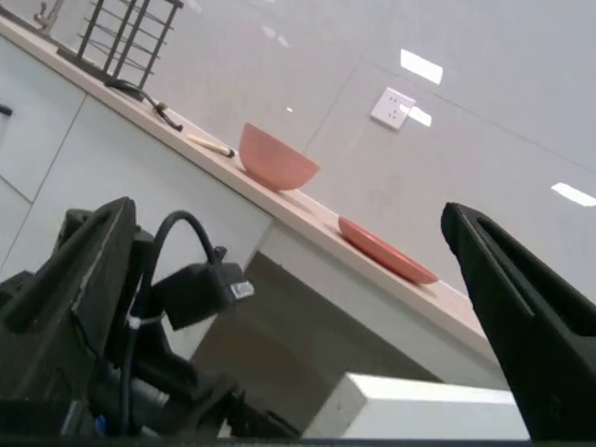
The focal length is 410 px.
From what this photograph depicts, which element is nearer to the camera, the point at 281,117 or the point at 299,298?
the point at 299,298

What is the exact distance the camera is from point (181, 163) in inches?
23.21

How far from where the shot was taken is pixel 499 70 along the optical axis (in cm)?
102.2

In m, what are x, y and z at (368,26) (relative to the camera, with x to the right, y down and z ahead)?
(0.182, -0.524, 1.100)

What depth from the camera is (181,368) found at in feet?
0.728

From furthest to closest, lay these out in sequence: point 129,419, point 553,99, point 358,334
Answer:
1. point 553,99
2. point 358,334
3. point 129,419

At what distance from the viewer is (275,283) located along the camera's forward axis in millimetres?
589

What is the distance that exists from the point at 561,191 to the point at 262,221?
2.586ft

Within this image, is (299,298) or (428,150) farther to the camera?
(428,150)

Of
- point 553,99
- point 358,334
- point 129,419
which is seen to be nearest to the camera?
point 129,419

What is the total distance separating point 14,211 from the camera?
2.252ft

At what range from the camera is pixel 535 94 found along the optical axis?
3.291 ft

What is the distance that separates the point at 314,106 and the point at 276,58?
0.185 metres

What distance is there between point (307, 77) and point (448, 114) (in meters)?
0.386

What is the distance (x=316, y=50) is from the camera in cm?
113.6

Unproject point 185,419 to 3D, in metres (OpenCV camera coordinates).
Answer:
(-0.060, 0.104, 0.213)

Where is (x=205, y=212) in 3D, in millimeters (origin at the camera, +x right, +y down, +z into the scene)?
(-135, -16, 582)

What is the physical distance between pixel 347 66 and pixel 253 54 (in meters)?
0.279

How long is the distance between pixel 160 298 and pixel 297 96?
3.340ft

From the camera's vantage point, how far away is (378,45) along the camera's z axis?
1.094 m

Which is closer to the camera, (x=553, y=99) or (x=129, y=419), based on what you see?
(x=129, y=419)

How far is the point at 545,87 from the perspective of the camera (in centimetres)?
99.8

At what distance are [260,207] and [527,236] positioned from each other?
74.6 cm
